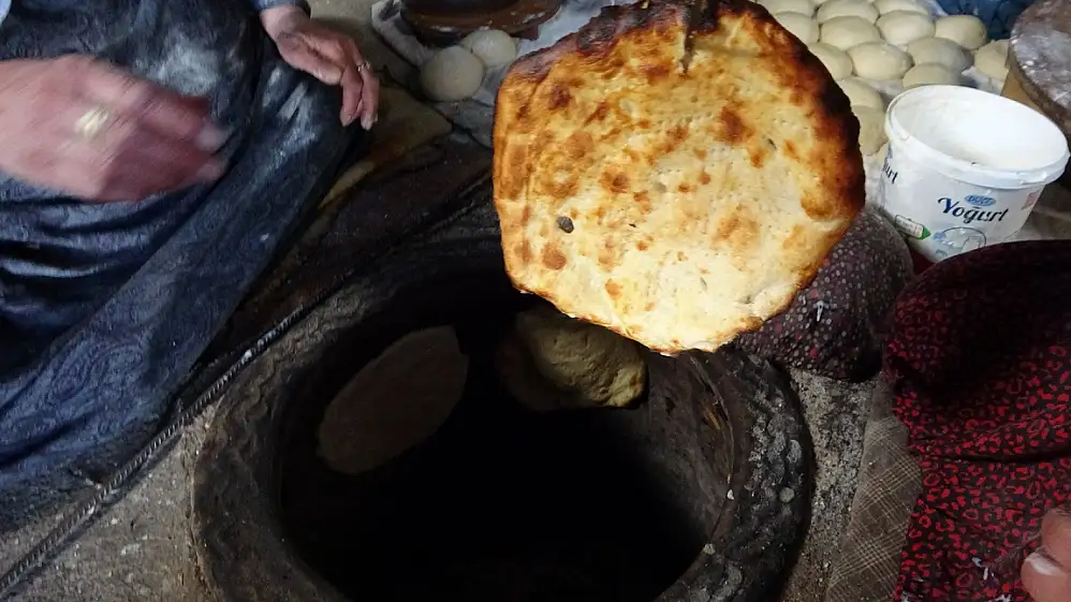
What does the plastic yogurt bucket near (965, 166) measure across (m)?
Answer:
0.202
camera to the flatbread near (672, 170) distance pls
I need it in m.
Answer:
0.813
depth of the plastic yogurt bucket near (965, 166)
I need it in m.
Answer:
1.200
